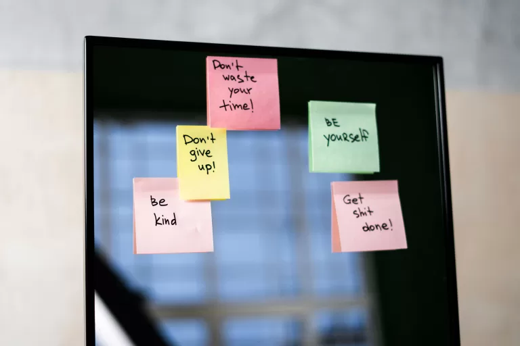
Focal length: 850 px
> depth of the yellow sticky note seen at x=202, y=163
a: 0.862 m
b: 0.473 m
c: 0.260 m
a: 0.862 m
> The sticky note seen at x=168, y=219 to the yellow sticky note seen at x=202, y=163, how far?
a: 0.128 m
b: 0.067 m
b: 0.067 m
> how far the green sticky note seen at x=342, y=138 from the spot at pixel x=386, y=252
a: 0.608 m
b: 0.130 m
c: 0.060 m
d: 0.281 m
b: 0.130 m
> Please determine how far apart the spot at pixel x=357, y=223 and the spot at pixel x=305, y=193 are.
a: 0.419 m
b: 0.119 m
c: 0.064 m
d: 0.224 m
c: 0.064 m
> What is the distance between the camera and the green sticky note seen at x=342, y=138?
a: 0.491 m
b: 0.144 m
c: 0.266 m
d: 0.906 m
d: 0.906 m
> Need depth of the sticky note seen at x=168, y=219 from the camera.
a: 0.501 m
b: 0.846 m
b: 0.846 m
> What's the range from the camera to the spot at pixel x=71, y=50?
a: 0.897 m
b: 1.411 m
a: 0.897 m
